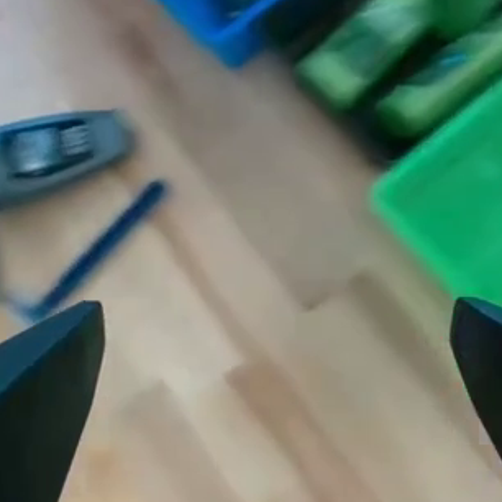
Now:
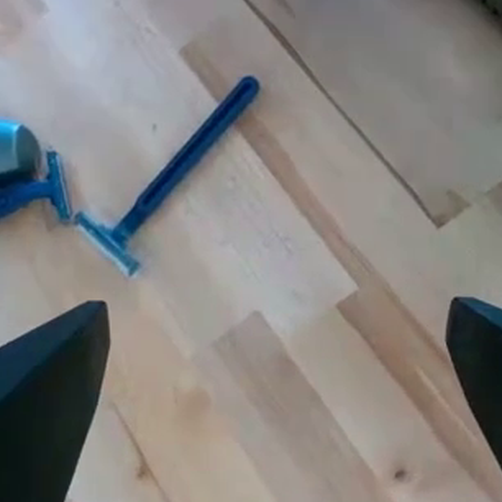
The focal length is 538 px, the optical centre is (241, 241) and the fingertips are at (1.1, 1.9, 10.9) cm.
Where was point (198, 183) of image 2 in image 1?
[113, 268]
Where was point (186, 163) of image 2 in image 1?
[104, 249]
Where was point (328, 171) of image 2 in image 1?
[222, 262]
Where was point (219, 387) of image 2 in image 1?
[123, 448]
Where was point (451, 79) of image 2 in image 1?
[319, 189]
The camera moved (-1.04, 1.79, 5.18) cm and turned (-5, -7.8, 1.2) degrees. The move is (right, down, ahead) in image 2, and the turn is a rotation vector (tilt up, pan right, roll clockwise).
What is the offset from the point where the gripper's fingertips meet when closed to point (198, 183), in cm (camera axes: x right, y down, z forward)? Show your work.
Same point in image 1: (113, 268)
Lens distortion: small
Without the rotation = (113, 268) rotated by (5, 7.8, -1.2) degrees = (189, 223)
Shift in y = 223 - 183 = 40 px
Pixels from centre = 223 - 241 = -18 px
Depth = (focal length * move down - pixels from centre * move ahead) / shift = (538 * 1.79 - (-18) * 5.18) / 40 = (963.02 - (-93.24)) / 40 = 1056.26 / 40 = 26.4 cm
Right of the camera = (x - centre x) * depth / focal length = (198 - 241) * 26.4 / 538 = -2.1 cm
Down from the camera = (y - centre y) * depth / focal length = (183 - 241) * 26.4 / 538 = -2.8 cm
Offset = (right, down, depth) - fingertips = (-2.1, -2.8, 26.4) - (1.1, 1.9, 10.9) = (-3.2, -4.7, 15.5) cm
Between the fingers? no
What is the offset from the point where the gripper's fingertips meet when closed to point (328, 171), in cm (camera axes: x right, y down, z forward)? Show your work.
Same point in image 1: (222, 262)
Lens distortion: small
Without the rotation = (222, 262) rotated by (5, 7.8, -1.2) degrees = (295, 215)
Shift in y = 215 - 171 = 44 px
Pixels from centre = 215 - 241 = -26 px
Depth = (focal length * move down - pixels from centre * move ahead) / shift = (538 * 1.79 - (-26) * 5.18) / 44 = (963.02 - (-134.68)) / 44 = 1097.7 / 44 = 24.9 cm
Right of the camera = (x - centre x) * depth / focal length = (328 - 241) * 24.9 / 538 = 4.0 cm
Down from the camera = (y - centre y) * depth / focal length = (171 - 241) * 24.9 / 538 = -3.2 cm
Offset = (right, down, depth) - fingertips = (4.0, -3.2, 24.9) - (1.1, 1.9, 10.9) = (2.9, -5.1, 14.0) cm
Between the fingers? no
